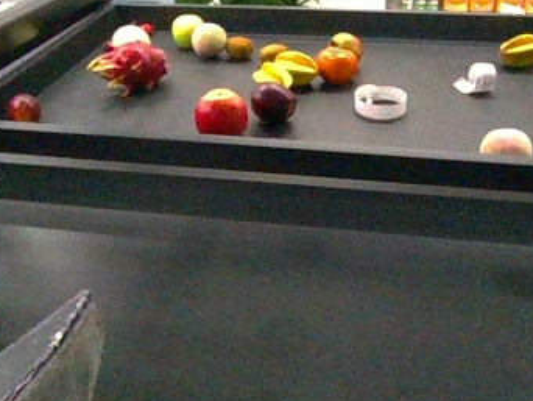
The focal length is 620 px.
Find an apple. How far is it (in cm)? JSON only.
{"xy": [220, 111], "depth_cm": 107.1}
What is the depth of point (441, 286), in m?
0.756
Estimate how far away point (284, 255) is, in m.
0.813
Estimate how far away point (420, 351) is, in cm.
67.0
